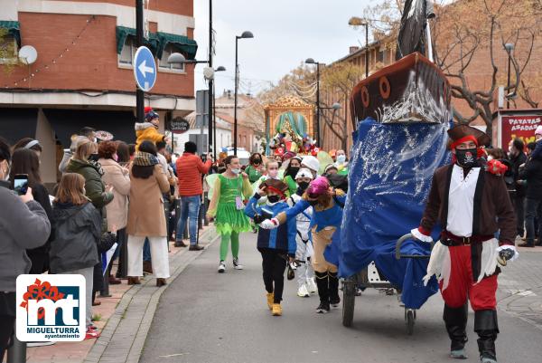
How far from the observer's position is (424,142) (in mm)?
9391

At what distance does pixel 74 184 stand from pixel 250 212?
306 centimetres

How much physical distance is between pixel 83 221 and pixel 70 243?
22 cm

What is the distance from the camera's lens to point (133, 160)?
13016 mm

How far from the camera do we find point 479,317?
7.83 m

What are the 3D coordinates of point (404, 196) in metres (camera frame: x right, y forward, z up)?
(1.27, 9.43, -0.15)

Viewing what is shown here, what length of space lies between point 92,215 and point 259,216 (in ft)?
7.92

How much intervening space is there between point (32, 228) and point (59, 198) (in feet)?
10.8

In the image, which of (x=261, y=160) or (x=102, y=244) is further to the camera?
(x=261, y=160)

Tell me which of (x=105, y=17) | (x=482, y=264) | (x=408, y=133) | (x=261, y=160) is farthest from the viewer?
(x=105, y=17)

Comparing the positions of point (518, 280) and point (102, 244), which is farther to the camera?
point (518, 280)

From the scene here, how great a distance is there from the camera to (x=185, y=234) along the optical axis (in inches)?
866

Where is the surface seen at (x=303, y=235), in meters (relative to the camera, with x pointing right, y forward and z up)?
(0.41, 12.42, -0.68)

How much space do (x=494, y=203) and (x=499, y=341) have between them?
164 centimetres

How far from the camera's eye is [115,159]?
1245cm

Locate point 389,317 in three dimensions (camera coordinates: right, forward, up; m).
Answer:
(1.26, 10.55, -1.44)

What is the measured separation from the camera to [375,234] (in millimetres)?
9352

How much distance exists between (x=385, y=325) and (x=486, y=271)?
2306mm

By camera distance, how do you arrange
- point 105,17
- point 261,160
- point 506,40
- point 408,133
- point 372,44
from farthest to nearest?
1. point 372,44
2. point 506,40
3. point 105,17
4. point 261,160
5. point 408,133

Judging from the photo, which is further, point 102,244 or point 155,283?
point 155,283

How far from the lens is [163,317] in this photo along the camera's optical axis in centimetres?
1054

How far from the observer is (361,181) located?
953 centimetres

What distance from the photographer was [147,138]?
14.1 metres
